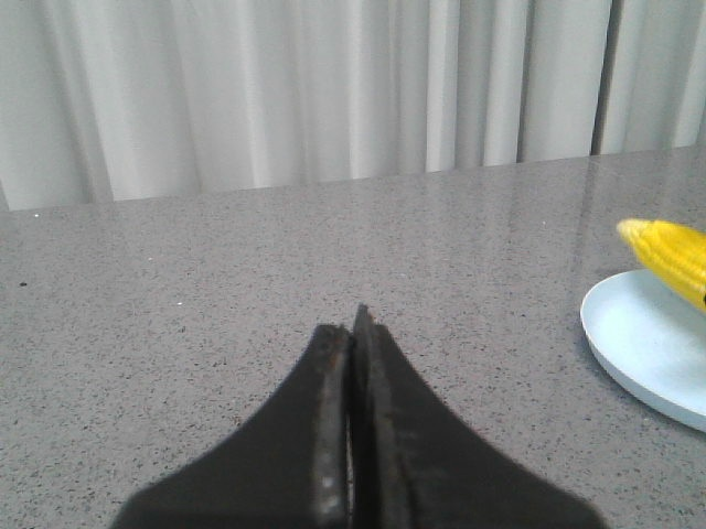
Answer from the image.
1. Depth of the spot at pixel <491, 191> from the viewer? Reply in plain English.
The spot at pixel <491, 191> lies at roughly 0.684 meters from the camera.
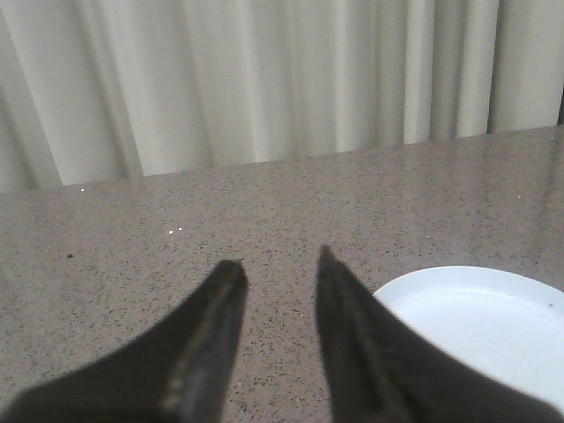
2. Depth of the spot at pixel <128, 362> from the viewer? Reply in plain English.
The spot at pixel <128, 362> lies at roughly 0.069 meters from the camera.
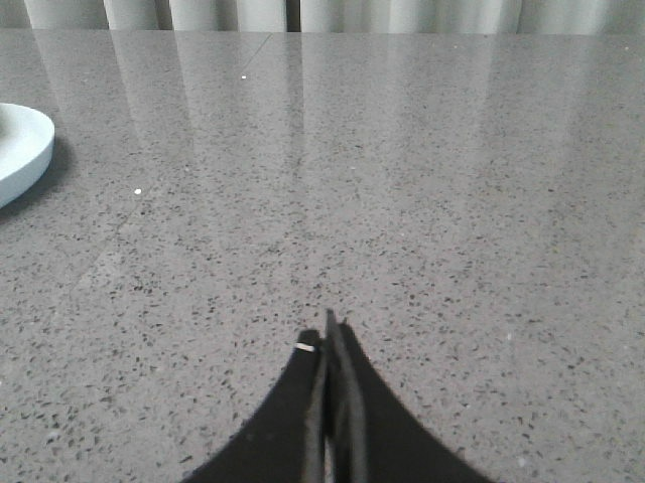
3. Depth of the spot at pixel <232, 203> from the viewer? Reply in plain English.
The spot at pixel <232, 203> lies at roughly 0.283 meters from the camera.
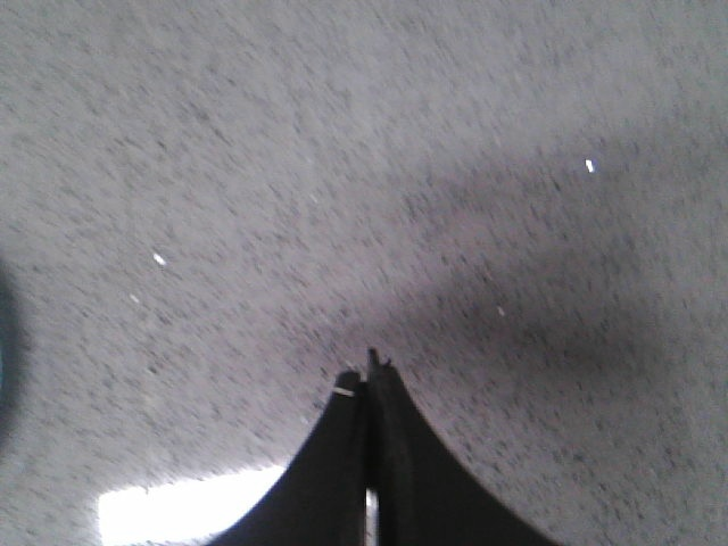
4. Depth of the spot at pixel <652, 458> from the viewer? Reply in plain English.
The spot at pixel <652, 458> lies at roughly 0.256 meters from the camera.
